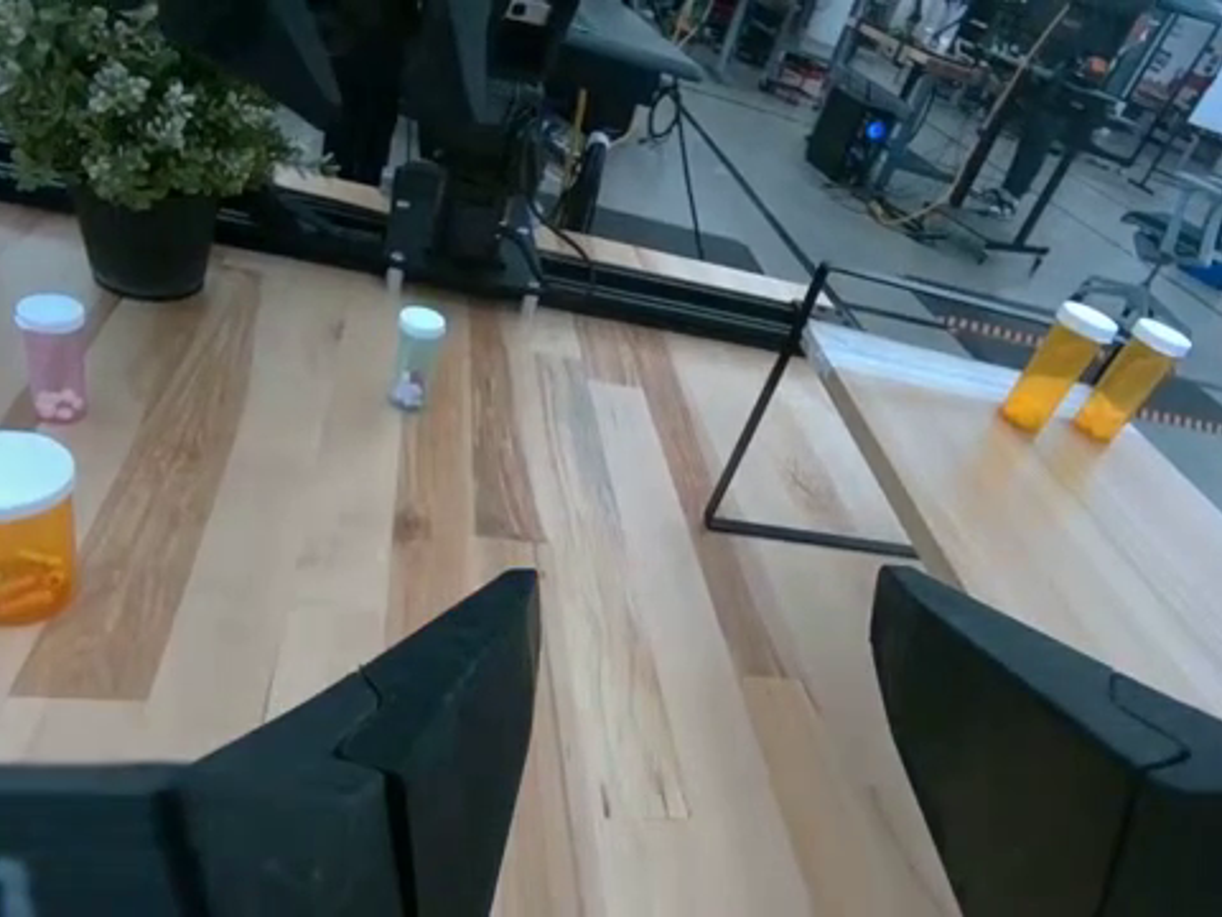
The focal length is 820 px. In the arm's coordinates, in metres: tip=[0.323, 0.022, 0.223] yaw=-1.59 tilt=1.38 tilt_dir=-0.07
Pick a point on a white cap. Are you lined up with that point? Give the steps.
White cap: at (1, 472)
Where the gripper would land, going straight down: below the picture
Error right in the picture ~ -0.212 m
Error up in the picture ~ 0.166 m
Picture right, in the arm's axes = (cos(yaw), sin(yaw)) = (cos(-1.59), sin(-1.59)) = (-0.019, -1.000)
Picture up, in the arm's axes = (-sin(yaw), cos(yaw)) = (1.000, -0.019)
Move = error right * picture right + error up * picture up = -0.212 * (-0.019, -1.000) + 0.166 * (1.000, -0.019) = (0.170, 0.209) m
New position = tip + move = (0.323, 0.022) + (0.170, 0.209) = (0.493, 0.231) m
Length of the move = sqrt(0.170**2 + 0.209**2) = 0.269 m
Lined up (within 0.02 m)? 0.269 >= 0.02, so no
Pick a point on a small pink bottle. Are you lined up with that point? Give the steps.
Small pink bottle: at (47, 314)
Where the gripper would land, going straight down: below the picture
Error right in the picture ~ -0.262 m
Error up in the picture ~ 0.280 m
Picture right, in the arm's axes = (cos(yaw), sin(yaw)) = (cos(-1.59), sin(-1.59)) = (-0.019, -1.000)
Picture up, in the arm's axes = (-sin(yaw), cos(yaw)) = (1.000, -0.019)
Move = error right * picture right + error up * picture up = -0.262 * (-0.019, -1.000) + 0.280 * (1.000, -0.019) = (0.285, 0.257) m
New position = tip + move = (0.323, 0.022) + (0.285, 0.257) = (0.608, 0.279) m
Length of the move = sqrt(0.285**2 + 0.257**2) = 0.384 m
Lined up (within 0.02 m)? 0.384 >= 0.02, so no
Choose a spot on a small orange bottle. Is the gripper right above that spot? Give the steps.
Small orange bottle: at (1083, 329)
Where the gripper would land, going straight down: below the picture
Error right in the picture ~ 0.211 m
Error up in the picture ~ 0.271 m
Picture right, in the arm's axes = (cos(yaw), sin(yaw)) = (cos(-1.59), sin(-1.59)) = (-0.019, -1.000)
Picture up, in the arm's axes = (-sin(yaw), cos(yaw)) = (1.000, -0.019)
Move = error right * picture right + error up * picture up = 0.211 * (-0.019, -1.000) + 0.271 * (1.000, -0.019) = (0.267, -0.216) m
New position = tip + move = (0.323, 0.022) + (0.267, -0.216) = (0.590, -0.194) m
Length of the move = sqrt(0.267**2 + (-0.216)**2) = 0.343 m
Lined up (within 0.02 m)? 0.343 >= 0.02, so no
